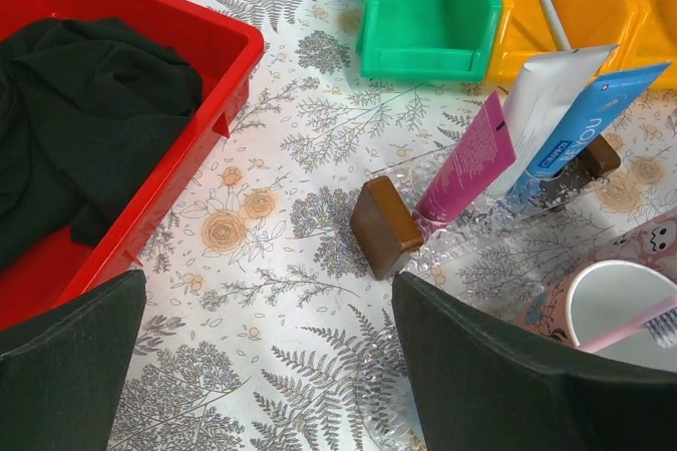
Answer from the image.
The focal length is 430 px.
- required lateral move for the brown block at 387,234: right
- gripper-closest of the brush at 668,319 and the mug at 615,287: the brush
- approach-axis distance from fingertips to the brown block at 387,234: 111 millimetres
